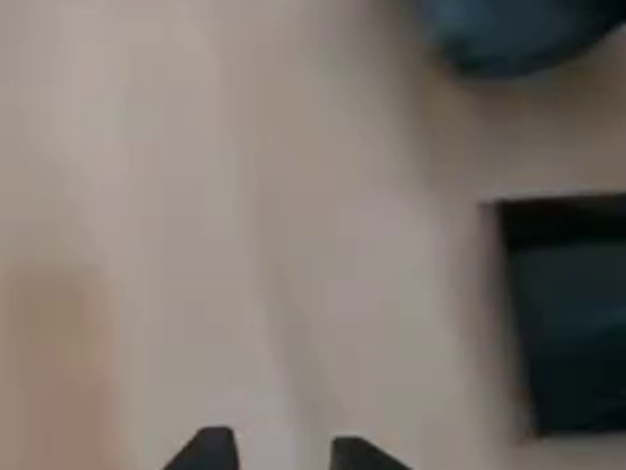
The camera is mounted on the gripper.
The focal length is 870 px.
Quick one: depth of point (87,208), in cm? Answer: About 23.2 centimetres.
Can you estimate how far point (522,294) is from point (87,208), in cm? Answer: About 11.6 centimetres.
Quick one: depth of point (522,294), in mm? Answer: About 229 millimetres.
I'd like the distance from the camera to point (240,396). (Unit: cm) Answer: About 21.7 centimetres.
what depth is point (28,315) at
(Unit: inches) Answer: About 8.6 inches.
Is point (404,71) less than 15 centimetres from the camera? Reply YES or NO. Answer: NO.
